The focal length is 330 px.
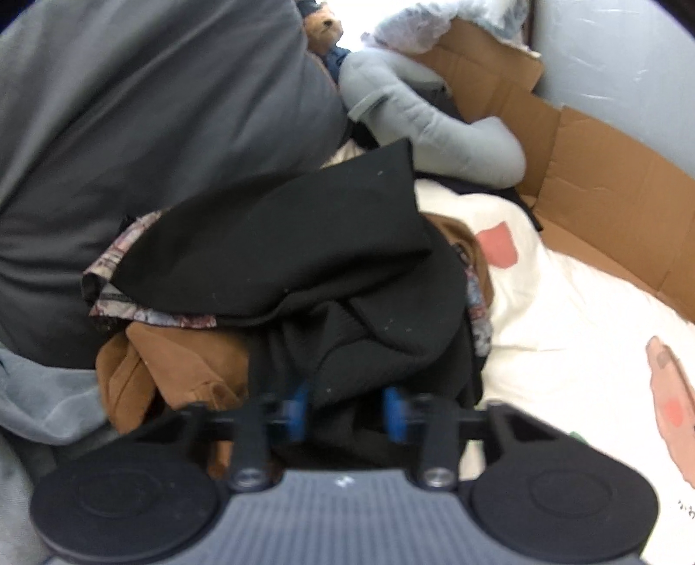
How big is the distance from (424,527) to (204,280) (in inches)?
7.34

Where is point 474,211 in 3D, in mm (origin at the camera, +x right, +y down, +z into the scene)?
(148, -110, 333)

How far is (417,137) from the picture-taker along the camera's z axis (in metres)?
0.321

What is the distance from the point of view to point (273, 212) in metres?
0.212

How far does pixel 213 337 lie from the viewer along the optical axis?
0.179 metres

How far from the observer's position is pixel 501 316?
287 millimetres

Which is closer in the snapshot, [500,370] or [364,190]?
[364,190]

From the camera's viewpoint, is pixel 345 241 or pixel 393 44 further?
pixel 393 44

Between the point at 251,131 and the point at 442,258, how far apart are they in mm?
224

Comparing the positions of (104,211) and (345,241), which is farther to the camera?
(104,211)

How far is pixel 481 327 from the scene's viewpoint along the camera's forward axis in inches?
8.87

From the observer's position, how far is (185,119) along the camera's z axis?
229 mm

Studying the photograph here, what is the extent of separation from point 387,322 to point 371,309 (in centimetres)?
1.1

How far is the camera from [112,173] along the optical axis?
0.204 meters

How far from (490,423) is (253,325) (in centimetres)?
13.0

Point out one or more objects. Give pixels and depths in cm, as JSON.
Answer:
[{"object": "dark grey pillow", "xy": [130, 130], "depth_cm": 19.7}, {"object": "black knit garment", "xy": [330, 260], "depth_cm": 17.2}, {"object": "brown garment", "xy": [174, 370], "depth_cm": 15.4}, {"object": "patterned grey cloth", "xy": [130, 304], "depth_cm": 18.8}]

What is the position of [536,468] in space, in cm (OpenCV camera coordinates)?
(4.3, 3.6, 5.5)

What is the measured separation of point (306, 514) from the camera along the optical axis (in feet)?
0.162
